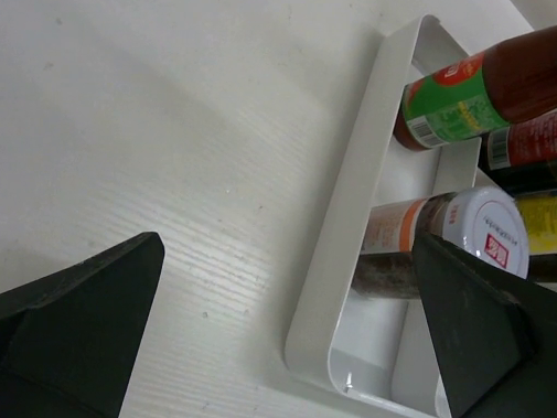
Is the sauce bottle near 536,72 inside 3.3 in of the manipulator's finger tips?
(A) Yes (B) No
(B)
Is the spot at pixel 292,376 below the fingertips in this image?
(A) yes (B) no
(A)
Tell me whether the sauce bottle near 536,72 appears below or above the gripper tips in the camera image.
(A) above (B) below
(A)
